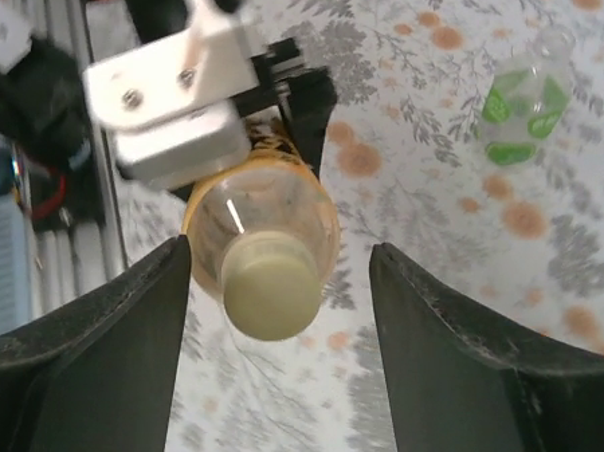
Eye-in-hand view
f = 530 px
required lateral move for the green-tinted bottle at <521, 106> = right
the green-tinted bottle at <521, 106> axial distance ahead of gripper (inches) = 11
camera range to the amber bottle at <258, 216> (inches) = 7
